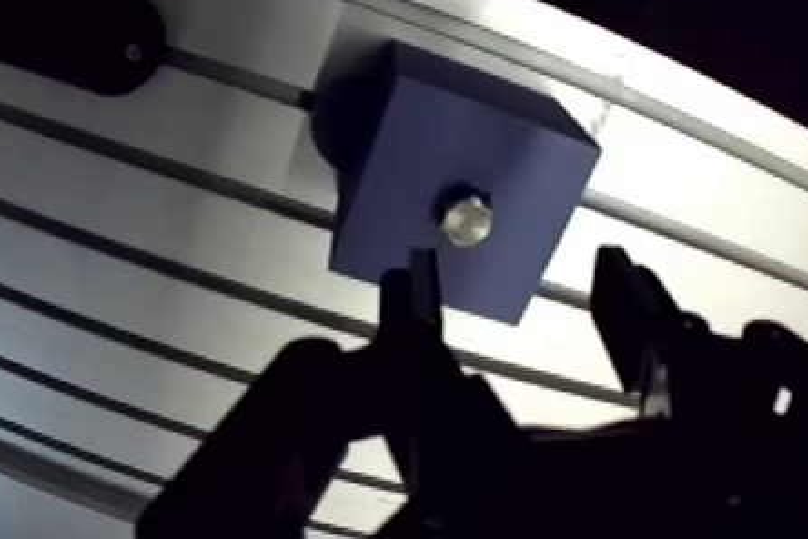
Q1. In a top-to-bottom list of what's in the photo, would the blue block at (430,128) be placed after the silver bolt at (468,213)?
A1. no

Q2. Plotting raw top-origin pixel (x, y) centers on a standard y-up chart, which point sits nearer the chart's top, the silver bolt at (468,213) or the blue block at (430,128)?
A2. the silver bolt

